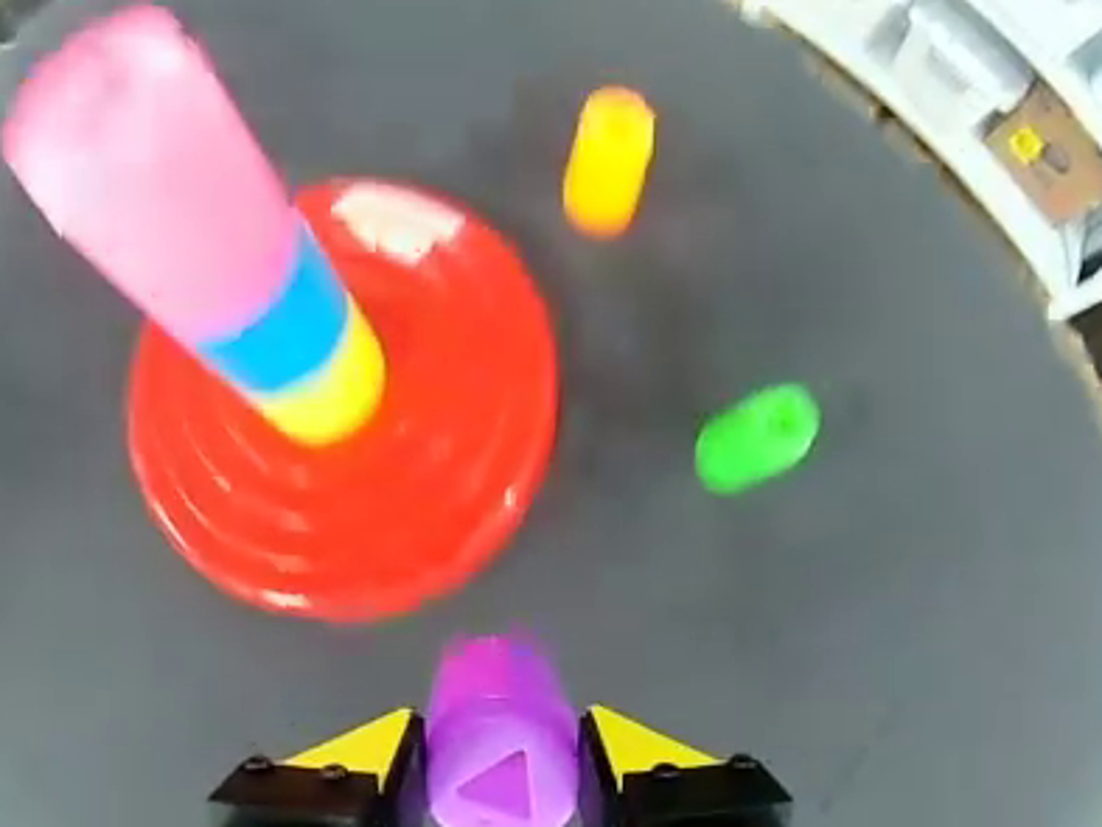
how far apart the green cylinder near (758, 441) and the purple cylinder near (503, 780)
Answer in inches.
about 6 in
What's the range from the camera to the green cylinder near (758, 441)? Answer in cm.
about 18 cm
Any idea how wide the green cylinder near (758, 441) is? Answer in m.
about 0.03 m
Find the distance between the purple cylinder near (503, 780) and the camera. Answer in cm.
about 9 cm
